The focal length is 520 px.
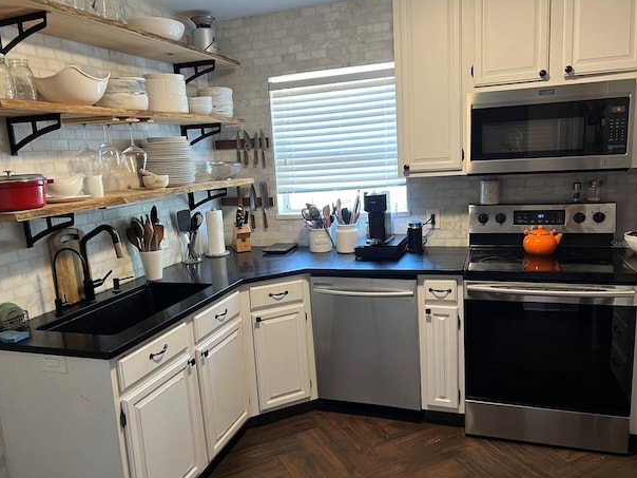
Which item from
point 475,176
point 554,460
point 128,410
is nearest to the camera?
point 128,410

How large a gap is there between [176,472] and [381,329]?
1257mm

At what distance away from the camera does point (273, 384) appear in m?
2.97

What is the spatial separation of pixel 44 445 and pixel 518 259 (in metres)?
2.40

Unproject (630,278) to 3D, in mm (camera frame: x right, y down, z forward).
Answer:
(1444, 181, 2412)

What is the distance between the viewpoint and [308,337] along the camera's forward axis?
3.03m

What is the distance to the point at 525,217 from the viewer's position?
3.04m

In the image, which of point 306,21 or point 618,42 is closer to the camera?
point 618,42

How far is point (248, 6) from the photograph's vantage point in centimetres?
327

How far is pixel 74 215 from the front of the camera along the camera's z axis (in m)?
2.46

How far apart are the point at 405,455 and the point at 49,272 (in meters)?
1.96

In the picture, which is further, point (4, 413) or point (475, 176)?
point (475, 176)

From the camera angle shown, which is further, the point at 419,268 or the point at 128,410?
the point at 419,268

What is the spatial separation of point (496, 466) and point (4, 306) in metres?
2.34

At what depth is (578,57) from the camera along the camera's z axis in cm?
264

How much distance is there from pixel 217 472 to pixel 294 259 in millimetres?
1276

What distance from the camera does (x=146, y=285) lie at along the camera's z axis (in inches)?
109

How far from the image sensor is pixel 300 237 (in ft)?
12.0

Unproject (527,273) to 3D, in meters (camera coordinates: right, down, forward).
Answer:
(1.03, 0.17, 2.55)

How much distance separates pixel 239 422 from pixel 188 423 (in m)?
0.53

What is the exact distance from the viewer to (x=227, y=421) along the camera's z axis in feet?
8.81

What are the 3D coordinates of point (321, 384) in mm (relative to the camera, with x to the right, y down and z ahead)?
(15, 865, 3069)

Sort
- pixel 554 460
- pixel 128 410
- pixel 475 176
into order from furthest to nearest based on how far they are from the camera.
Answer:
pixel 475 176 → pixel 554 460 → pixel 128 410
